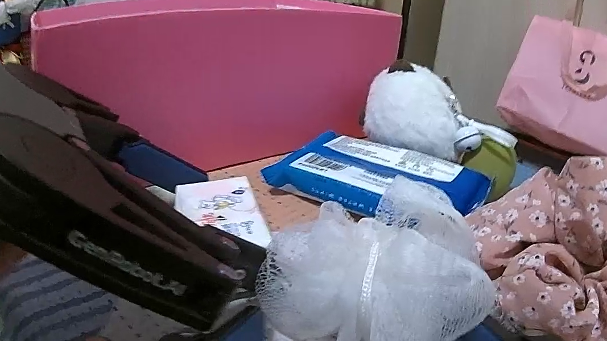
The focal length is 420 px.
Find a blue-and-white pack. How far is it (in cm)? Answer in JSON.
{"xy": [351, 171], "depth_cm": 24.6}
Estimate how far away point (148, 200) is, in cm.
11.5
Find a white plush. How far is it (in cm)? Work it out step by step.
Position in the image: (408, 107)
Edge pixels: (368, 96), (458, 118)
Apparent span = √((458 - 368)² + (118 - 96)²) = 93 px
True span ≈ 6.5 cm
Distance from the camera = focal length · true span / apparent span = 420 · 6.5 / 93 = 29.4 cm
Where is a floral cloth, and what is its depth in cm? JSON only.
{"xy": [585, 258], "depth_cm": 13.7}
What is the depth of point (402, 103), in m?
0.276
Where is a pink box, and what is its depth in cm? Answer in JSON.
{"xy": [222, 79], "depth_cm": 24.8}
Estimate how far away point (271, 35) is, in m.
0.255
